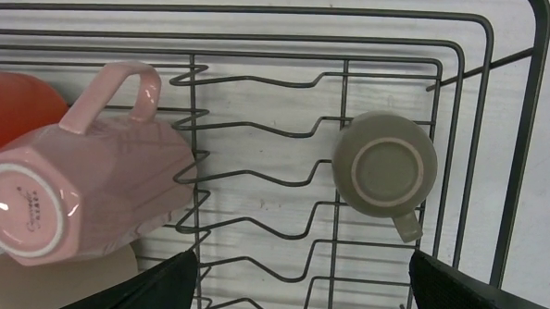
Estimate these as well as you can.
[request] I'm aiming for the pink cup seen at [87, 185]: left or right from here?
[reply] left
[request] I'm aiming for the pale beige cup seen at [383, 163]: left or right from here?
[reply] right
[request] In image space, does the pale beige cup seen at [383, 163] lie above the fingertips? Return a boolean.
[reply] true
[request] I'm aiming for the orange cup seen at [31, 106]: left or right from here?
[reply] left
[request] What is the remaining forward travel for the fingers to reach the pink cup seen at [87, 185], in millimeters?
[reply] approximately 38 millimeters
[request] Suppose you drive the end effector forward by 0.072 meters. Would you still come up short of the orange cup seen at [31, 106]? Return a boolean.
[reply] true
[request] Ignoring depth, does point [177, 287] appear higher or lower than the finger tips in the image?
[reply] lower
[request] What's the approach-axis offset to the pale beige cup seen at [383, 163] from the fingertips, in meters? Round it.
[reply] approximately 0.07 meters
